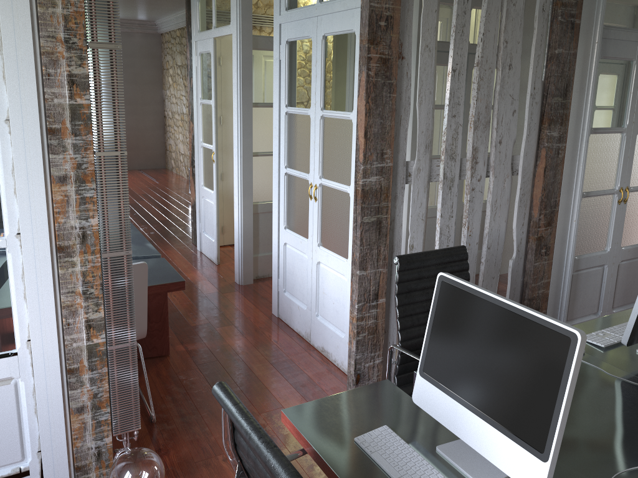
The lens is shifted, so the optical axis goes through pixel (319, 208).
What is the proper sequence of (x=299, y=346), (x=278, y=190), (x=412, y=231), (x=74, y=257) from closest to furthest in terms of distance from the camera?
1. (x=74, y=257)
2. (x=412, y=231)
3. (x=299, y=346)
4. (x=278, y=190)

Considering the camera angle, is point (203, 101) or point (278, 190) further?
point (203, 101)

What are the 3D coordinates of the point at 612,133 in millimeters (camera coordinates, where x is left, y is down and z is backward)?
(-1907, -486, -3590)

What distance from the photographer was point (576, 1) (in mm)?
3098

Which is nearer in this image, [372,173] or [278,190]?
[372,173]

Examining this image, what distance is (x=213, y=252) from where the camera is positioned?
5569 millimetres

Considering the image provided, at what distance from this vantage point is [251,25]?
179 inches

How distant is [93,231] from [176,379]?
5.01 ft

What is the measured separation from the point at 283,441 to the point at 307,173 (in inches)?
66.4

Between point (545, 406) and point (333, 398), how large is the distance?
2.44 feet

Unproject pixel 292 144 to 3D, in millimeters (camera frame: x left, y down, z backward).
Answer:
(185, -449, -3861)

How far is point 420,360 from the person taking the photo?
169 cm

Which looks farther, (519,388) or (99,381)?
(99,381)

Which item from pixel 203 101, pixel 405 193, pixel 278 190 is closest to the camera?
pixel 278 190

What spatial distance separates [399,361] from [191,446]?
1.14 metres

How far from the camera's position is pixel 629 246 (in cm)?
394

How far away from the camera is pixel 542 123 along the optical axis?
10.6 feet

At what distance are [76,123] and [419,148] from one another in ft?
5.25

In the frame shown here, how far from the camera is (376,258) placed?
2.75 m

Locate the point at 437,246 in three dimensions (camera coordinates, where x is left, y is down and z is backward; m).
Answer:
(-0.65, 0.21, -3.01)

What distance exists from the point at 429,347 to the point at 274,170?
2623 mm

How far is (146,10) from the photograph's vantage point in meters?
9.46

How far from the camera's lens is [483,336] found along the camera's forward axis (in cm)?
149
